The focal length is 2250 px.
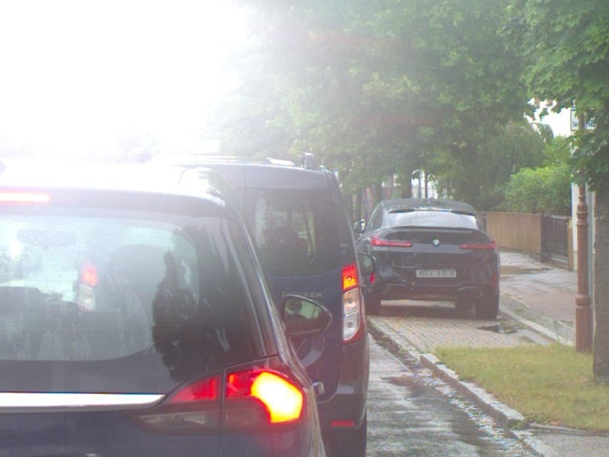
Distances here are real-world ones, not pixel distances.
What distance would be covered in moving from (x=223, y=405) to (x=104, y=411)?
298 millimetres

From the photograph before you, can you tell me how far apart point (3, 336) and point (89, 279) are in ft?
0.80

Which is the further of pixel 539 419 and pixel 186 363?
pixel 539 419

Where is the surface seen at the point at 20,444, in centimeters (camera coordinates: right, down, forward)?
(-68, 51, 535)

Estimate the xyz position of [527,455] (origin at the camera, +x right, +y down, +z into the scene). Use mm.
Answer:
(1407, 1416, 14188)

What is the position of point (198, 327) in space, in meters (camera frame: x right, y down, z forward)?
(-0.26, 0.24, 5.61)

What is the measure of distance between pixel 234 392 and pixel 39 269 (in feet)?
1.83

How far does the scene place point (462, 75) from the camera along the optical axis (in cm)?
4328

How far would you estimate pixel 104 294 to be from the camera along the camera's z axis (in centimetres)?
540

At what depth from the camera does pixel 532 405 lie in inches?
646

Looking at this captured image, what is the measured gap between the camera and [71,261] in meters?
5.41

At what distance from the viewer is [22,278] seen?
5390 mm

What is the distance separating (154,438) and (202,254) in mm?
454

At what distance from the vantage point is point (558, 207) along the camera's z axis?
6316 centimetres

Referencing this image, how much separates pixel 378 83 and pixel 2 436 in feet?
122

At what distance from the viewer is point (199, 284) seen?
551 cm

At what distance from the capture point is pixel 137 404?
17.7 feet

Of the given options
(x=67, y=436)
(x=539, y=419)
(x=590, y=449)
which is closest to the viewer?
(x=67, y=436)

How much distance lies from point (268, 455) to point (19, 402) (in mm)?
607

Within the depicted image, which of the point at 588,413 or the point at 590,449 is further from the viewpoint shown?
the point at 588,413

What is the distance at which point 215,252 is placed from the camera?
18.1 feet

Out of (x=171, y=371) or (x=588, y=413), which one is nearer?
(x=171, y=371)

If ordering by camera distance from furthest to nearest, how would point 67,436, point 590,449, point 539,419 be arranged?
point 539,419 → point 590,449 → point 67,436
